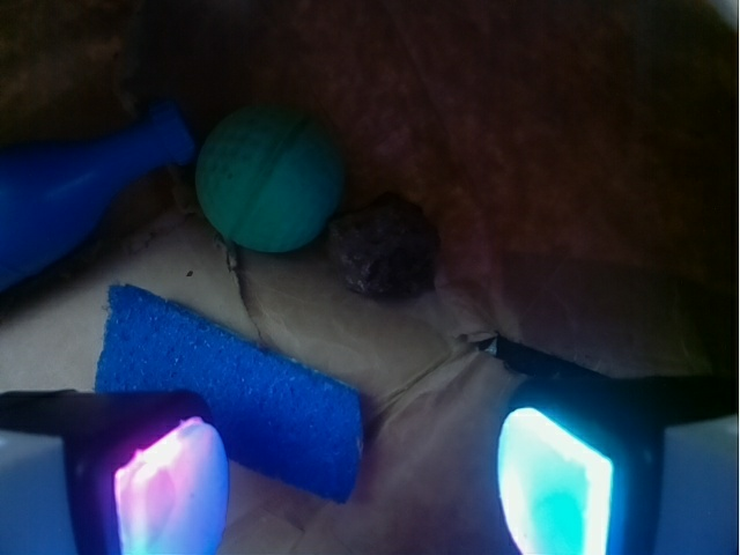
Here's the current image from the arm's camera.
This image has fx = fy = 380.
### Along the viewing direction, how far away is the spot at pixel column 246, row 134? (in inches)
3.9 inches

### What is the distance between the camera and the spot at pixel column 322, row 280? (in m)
0.116 meters

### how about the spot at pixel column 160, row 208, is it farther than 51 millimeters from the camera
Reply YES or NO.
YES

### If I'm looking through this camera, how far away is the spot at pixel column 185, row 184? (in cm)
11.9 centimeters

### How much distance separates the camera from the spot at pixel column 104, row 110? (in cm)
12.2 centimeters

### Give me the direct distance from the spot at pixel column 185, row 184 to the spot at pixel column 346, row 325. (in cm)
6.8 centimeters

